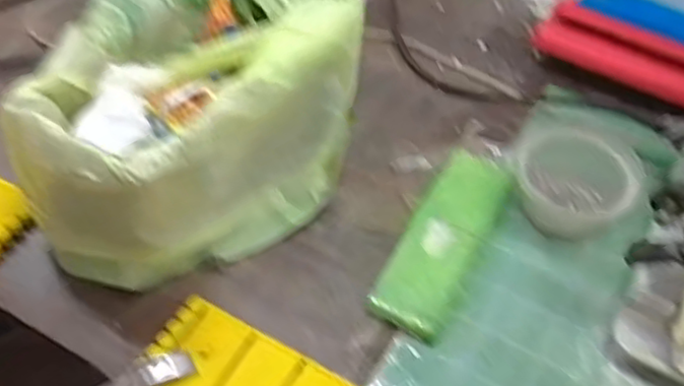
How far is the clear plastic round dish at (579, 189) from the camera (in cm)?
57.4
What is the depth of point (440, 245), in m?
0.548
